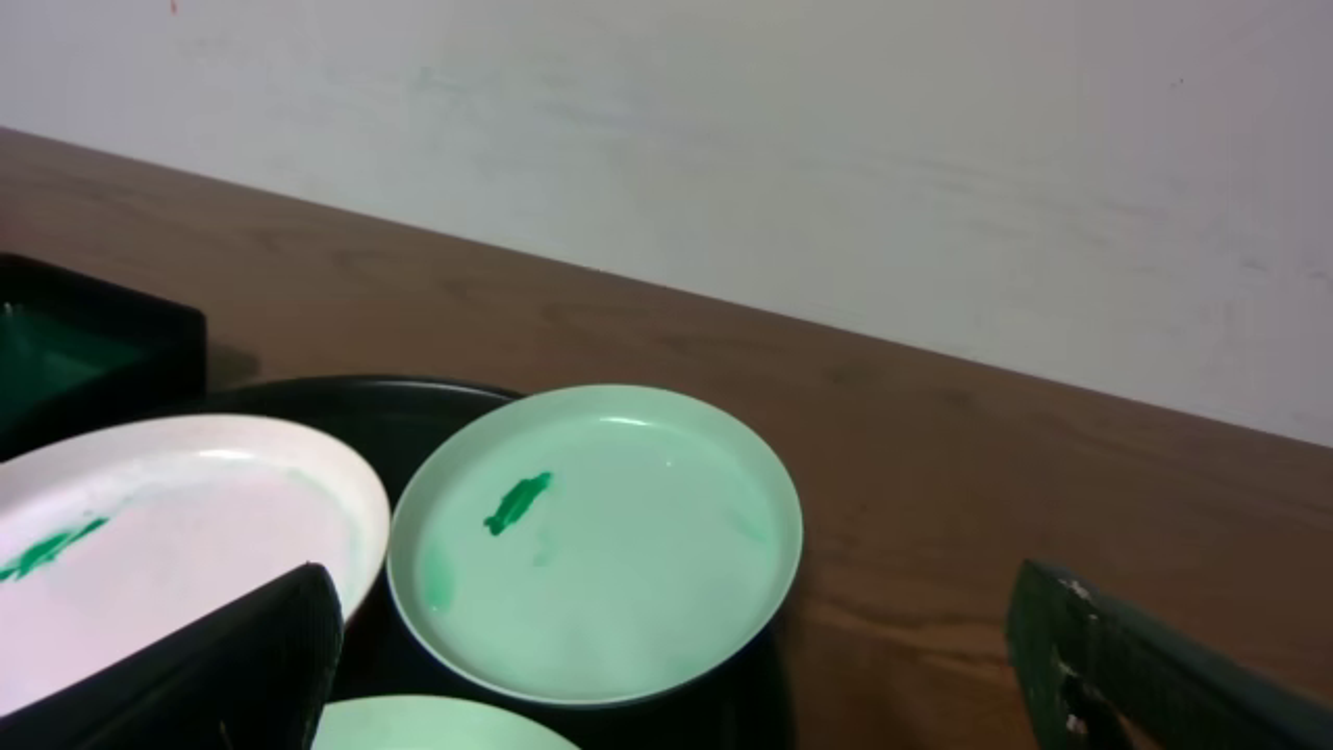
Which way the shaded green plate at (594,538) moves to reach the white plate at (163,511), left or right in the image: left.
Since the shaded green plate at (594,538) won't move, the tray at (390,415) must go to the right in the image to meet it.
The answer for where the tray at (390,415) is vertically in the image relative to the shaded green plate at (594,538) is up.
